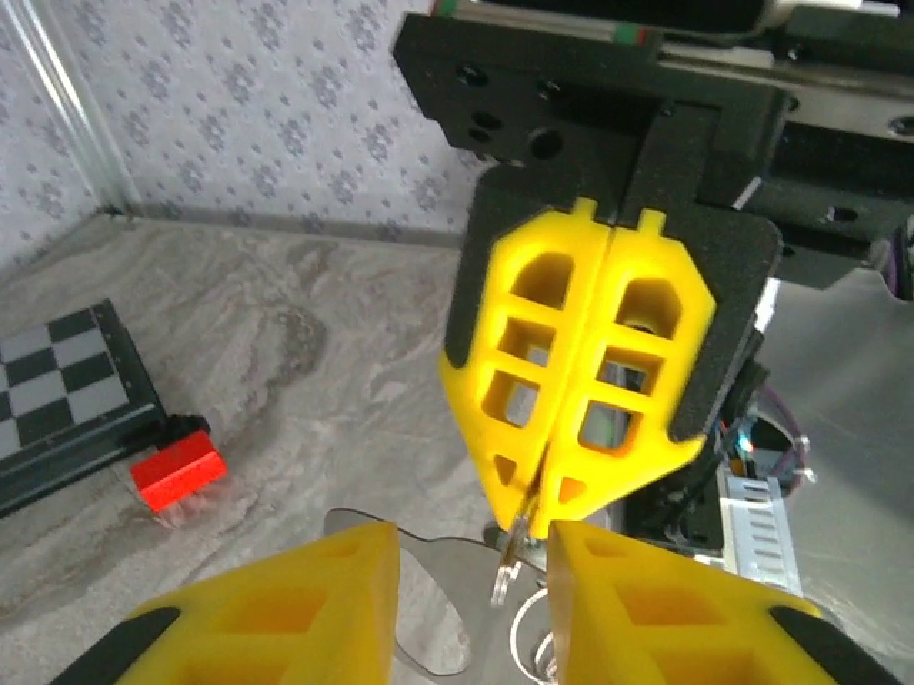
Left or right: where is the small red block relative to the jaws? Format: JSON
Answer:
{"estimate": "left"}
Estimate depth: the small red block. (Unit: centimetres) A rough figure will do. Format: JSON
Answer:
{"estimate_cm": 42}
